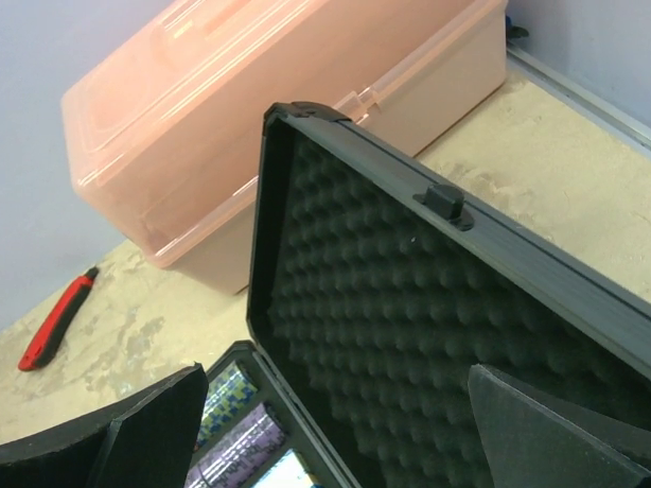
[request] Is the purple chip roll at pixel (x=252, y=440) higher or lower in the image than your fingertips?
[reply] In the image, the purple chip roll at pixel (x=252, y=440) appears lower than the fingertips.
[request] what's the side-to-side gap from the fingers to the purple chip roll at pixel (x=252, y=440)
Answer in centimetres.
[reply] About 6.7 cm to the left.
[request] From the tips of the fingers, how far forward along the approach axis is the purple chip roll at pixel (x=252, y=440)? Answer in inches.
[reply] About 3.4 in along the axis.
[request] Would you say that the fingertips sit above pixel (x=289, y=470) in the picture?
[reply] Yes.
